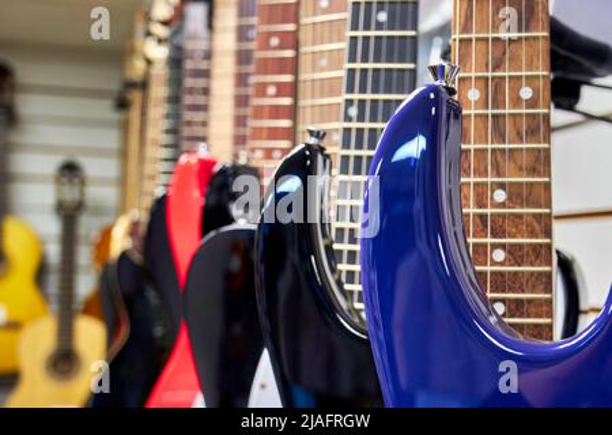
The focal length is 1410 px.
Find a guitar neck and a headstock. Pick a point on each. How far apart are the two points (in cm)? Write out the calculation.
Guitar neck: at (172, 112), depth ≈ 247.5 cm
Headstock: at (70, 189), depth ≈ 403.3 cm
Difference in the image plane ≈ 45.1 cm
Depth difference = 403.3 - 247.5 = 155.8 cm
Total distance = √(difference in the image plane² + depth difference²) = √(45.1² + 155.8²) = 162.2 cm
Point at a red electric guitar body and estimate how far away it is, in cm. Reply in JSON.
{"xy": [182, 253], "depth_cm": 188.2}
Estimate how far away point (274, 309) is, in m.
1.52
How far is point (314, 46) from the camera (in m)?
1.81
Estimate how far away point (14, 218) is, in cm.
437.4
